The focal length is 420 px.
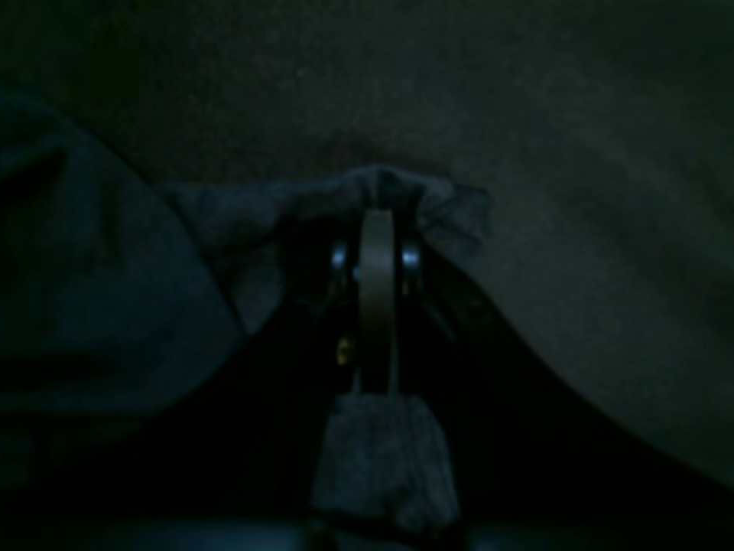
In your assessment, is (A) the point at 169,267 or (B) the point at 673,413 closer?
(A) the point at 169,267

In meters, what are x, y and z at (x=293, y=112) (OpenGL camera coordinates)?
(-0.021, 0.047, -0.123)

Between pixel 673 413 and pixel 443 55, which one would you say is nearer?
pixel 443 55

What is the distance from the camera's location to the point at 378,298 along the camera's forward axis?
0.093 m

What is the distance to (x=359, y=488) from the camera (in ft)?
0.486

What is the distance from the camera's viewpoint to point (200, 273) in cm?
12.4

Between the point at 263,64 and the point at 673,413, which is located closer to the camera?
the point at 263,64

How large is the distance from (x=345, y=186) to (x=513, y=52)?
69mm

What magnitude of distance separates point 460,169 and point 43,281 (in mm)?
127

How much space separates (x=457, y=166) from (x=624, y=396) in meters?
0.121

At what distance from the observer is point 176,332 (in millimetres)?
126

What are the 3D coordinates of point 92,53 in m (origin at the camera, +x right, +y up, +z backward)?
(-0.071, 0.058, -0.111)

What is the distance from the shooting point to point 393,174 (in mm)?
128

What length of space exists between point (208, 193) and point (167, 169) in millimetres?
13

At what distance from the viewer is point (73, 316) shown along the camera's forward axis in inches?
4.87

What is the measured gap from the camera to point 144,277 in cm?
12.3

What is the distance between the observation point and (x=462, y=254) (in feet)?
0.464

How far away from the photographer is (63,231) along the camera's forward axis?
0.388ft

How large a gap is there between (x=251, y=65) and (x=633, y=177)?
134mm

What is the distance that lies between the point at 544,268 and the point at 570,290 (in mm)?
15

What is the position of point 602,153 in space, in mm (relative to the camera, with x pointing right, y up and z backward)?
(83, 43, -143)
